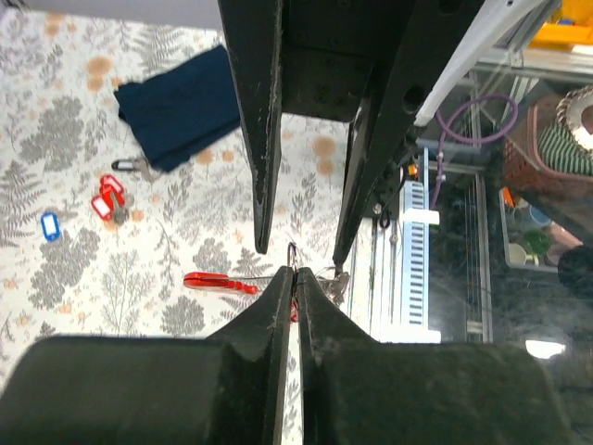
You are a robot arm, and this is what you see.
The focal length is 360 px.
closer one (the point at (356, 168), the point at (287, 301))	the point at (287, 301)
depth reading for the point at (483, 65)	27 inches
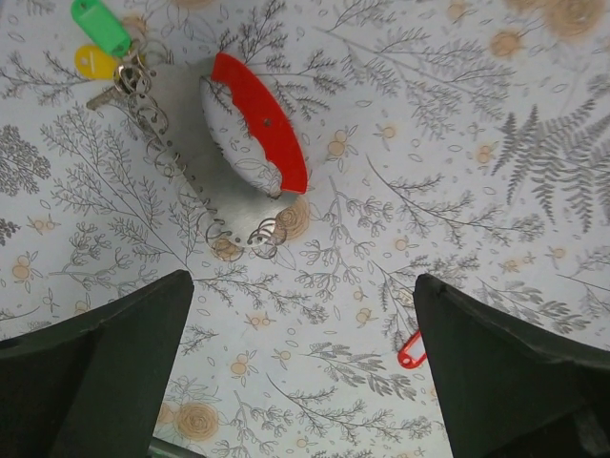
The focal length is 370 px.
closer one (the point at (136, 439), the point at (354, 162))	the point at (136, 439)
depth reading for the point at (447, 50)	11 inches
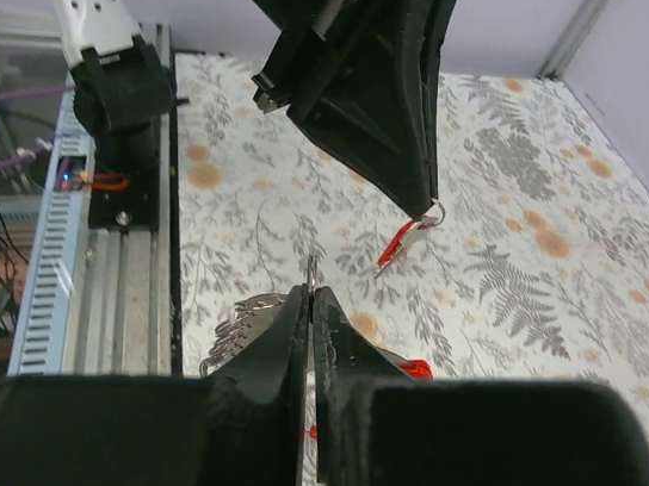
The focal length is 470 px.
closer one (the point at (502, 79), the point at (181, 83))	the point at (181, 83)
depth reading for the point at (31, 100)	23 inches
